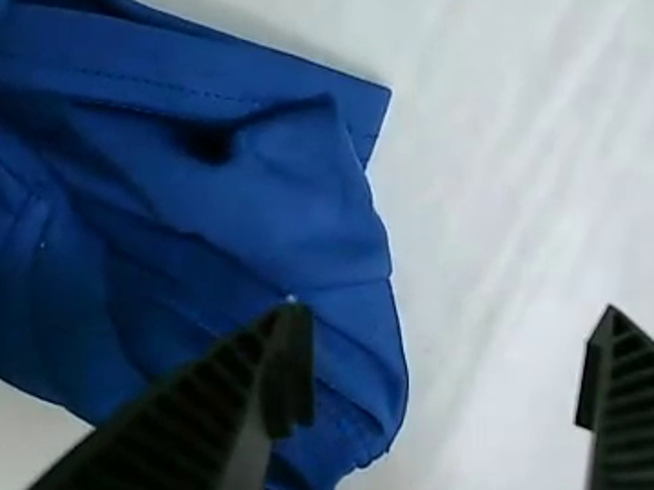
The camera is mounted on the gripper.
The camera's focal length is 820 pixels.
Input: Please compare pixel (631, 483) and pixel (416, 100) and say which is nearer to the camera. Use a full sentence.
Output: Of pixel (631, 483) and pixel (416, 100), the camera is closer to pixel (631, 483).
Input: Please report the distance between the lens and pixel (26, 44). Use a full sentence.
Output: Pixel (26, 44) appears at a camera distance of 171 millimetres.
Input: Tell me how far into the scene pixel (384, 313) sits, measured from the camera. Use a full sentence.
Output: The distance between the lens and pixel (384, 313) is 201 millimetres.
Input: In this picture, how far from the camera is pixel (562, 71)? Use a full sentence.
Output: Seen from the camera, pixel (562, 71) lies at a depth of 191 millimetres.
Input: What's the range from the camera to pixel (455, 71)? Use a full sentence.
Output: From the look of it, pixel (455, 71) is 192 millimetres from the camera.
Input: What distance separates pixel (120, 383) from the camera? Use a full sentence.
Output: Looking through the camera, pixel (120, 383) is about 207 millimetres away.
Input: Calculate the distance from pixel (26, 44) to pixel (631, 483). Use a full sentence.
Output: Measured in 3D, the distance from pixel (26, 44) to pixel (631, 483) is 142 millimetres.
